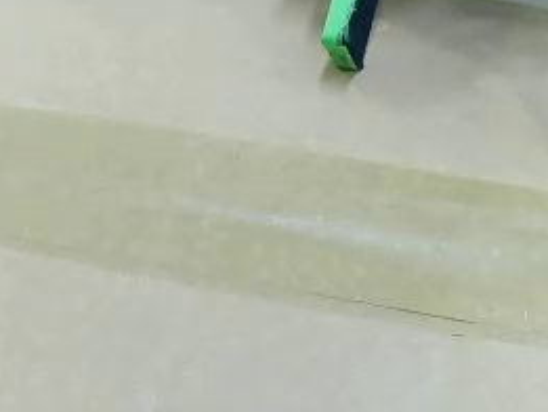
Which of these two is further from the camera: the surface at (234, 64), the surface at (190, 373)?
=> the surface at (234, 64)
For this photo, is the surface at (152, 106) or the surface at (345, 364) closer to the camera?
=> the surface at (345, 364)
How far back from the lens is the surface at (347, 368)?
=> 16.4 cm
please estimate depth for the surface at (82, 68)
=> 24.1 cm
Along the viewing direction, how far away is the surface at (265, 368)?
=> 16.6 cm
